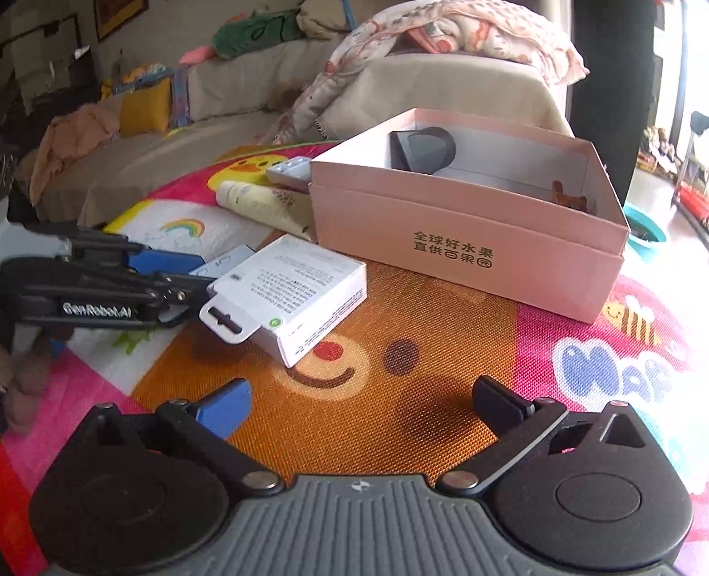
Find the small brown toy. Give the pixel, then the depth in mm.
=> (569, 199), 222 millimetres
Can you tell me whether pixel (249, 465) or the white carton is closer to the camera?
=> pixel (249, 465)
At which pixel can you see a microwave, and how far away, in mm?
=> I don't see a microwave.
